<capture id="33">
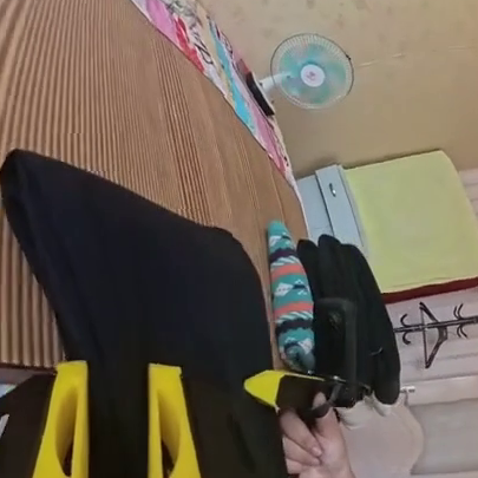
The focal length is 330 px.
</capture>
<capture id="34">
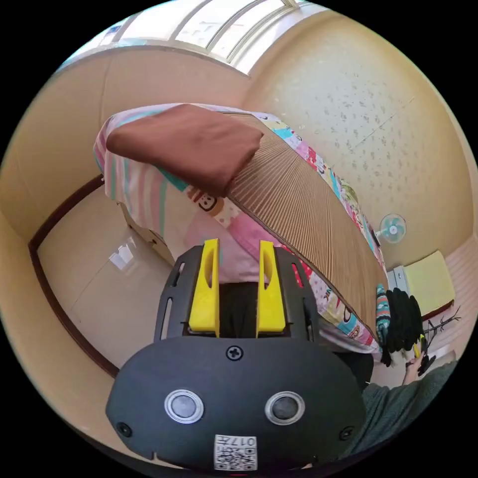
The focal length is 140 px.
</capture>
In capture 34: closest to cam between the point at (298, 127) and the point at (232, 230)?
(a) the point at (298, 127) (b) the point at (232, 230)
(b)
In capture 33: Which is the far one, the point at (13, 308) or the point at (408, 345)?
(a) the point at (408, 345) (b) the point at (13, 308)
(a)
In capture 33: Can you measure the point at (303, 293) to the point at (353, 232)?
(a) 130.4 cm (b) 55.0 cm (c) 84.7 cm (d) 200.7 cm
(d)
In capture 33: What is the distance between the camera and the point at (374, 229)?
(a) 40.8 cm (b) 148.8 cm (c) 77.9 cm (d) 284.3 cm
(d)
